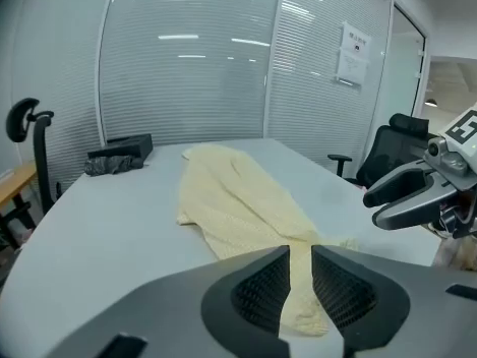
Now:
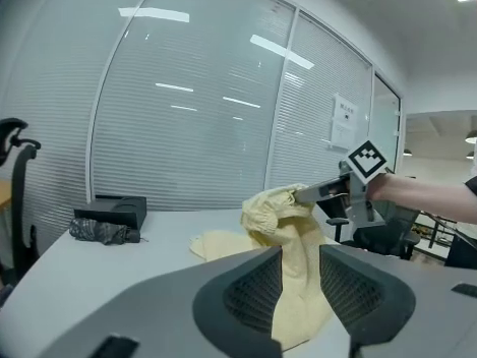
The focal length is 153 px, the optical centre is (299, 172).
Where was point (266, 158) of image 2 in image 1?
[265, 89]
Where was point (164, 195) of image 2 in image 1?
[168, 132]
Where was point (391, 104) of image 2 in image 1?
[413, 42]
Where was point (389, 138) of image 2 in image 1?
[408, 79]
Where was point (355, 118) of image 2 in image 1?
[367, 50]
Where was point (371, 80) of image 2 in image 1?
[389, 12]
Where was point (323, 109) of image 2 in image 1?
[329, 38]
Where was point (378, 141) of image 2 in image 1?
[396, 82]
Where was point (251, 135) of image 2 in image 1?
[248, 67]
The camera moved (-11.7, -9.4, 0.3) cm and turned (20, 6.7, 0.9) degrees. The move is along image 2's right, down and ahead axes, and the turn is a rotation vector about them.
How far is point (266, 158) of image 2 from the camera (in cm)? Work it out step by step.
Match in image 1: (265, 89)
Lens distortion: too large to triangulate
Depth by eye: about 97.3 cm
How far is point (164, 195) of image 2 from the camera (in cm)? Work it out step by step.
Match in image 1: (168, 132)
Lens distortion: too large to triangulate
Depth by eye: about 66.8 cm
